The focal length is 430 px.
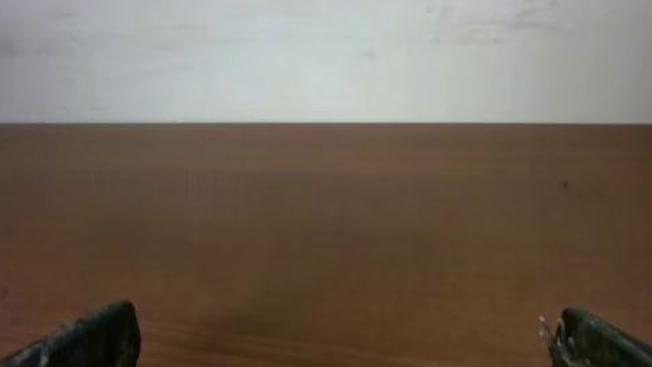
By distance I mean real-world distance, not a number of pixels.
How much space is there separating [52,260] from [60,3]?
0.425 m

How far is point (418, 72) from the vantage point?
0.590m

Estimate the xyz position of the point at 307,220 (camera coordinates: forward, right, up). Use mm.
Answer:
(441, -18, -37)

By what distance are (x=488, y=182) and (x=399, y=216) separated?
12.1 cm

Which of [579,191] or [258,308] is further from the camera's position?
[579,191]

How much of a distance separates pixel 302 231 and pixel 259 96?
30.1 cm

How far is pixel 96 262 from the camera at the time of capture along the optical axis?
41.4cm

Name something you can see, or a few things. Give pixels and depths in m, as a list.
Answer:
- white wall (356, 20): 0.571 m

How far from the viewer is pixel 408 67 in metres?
0.588

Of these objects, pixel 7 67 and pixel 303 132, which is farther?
pixel 7 67

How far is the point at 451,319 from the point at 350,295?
0.260 ft

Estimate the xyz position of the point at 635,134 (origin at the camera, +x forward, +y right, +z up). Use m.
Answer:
(0.538, 0.406, 0.064)

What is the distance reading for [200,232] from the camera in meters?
0.441

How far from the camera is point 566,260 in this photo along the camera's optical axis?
0.353 metres

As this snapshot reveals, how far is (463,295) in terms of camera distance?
1.092ft

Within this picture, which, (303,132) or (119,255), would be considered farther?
(303,132)

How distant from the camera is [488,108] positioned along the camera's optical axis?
595 mm

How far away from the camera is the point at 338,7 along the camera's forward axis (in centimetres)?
56.6
